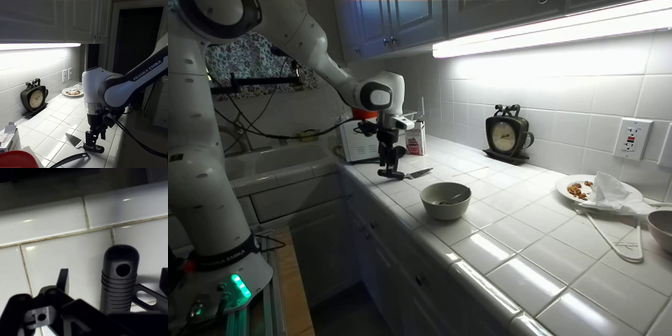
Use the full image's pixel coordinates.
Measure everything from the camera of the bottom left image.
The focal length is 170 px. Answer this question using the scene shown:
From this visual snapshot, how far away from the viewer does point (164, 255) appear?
0.220 metres

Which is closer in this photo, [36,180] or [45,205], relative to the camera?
[45,205]

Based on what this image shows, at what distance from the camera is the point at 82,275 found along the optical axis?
8.57 inches

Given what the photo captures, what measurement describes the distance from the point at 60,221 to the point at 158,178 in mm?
953

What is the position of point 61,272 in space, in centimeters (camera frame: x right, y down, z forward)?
(-1.9, 1.7, 14.6)

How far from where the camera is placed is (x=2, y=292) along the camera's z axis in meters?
0.215

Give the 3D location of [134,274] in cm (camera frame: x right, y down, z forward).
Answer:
(5.0, 2.3, 17.0)

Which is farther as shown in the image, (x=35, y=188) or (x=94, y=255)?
(x=35, y=188)

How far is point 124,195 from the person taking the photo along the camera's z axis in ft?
0.681

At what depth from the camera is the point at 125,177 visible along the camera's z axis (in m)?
1.129

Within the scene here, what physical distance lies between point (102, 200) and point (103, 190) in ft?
3.267

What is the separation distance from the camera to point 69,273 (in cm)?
21.7

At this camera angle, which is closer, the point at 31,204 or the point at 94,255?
the point at 94,255

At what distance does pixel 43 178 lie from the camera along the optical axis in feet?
3.602

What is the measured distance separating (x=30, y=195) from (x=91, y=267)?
3.401 ft

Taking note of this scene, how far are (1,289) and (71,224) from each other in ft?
0.396

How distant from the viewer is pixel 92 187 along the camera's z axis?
112.8 cm
